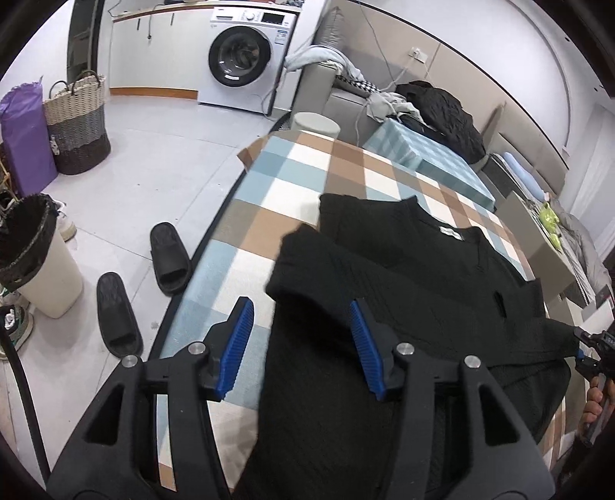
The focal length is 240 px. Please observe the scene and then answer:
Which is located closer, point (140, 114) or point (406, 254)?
point (406, 254)

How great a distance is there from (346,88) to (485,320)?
1.850 m

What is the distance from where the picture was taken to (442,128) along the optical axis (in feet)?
4.860

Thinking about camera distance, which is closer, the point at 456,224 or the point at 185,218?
the point at 456,224

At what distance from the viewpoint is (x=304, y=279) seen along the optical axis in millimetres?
186

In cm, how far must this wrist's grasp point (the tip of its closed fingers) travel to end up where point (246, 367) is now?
8.5

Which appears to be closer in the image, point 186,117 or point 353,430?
point 353,430

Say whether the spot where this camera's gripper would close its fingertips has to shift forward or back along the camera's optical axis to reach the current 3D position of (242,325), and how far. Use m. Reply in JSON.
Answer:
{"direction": "back", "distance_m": 0.034}

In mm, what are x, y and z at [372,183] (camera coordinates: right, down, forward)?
(134, -107, 412)

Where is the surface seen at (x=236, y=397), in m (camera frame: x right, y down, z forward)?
(-0.047, 0.117, 0.149)

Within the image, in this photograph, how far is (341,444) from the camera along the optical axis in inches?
4.76

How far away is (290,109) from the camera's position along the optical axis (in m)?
1.787

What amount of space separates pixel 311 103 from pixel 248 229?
1606 mm

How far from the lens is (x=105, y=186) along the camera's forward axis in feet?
2.937

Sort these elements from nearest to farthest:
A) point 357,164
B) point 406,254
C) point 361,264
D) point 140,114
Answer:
1. point 361,264
2. point 406,254
3. point 357,164
4. point 140,114

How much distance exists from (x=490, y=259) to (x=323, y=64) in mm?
1578

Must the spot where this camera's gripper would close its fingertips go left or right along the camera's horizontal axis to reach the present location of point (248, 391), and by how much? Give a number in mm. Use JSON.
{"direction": "left", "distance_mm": 39}

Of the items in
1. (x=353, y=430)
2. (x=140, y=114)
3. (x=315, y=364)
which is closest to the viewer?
(x=353, y=430)

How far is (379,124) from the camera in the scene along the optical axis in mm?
1508

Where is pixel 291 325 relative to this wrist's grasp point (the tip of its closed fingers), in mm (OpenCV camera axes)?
(-6, 34, 59)

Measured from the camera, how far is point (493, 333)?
222mm

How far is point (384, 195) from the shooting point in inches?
15.67

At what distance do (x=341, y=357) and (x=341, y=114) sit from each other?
172.4 centimetres

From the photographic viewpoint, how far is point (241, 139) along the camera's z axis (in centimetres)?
149.6

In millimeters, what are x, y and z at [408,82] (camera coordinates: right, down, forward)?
(1160, -1686, 1910)

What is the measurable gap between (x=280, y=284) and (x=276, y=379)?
74 mm

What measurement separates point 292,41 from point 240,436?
7.054 ft
